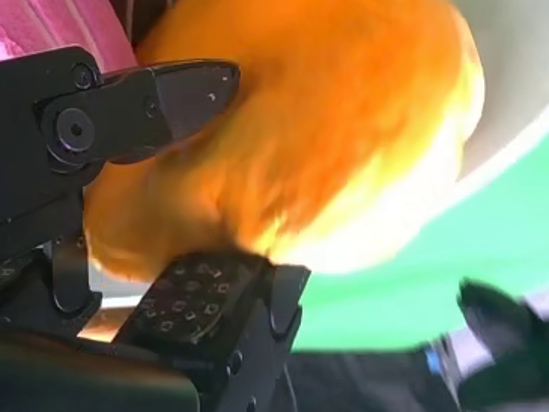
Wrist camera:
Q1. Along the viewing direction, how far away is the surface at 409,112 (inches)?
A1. 4.7 inches.

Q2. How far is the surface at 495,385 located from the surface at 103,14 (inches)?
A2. 8.4 inches.

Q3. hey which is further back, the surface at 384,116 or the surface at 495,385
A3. The surface at 495,385.

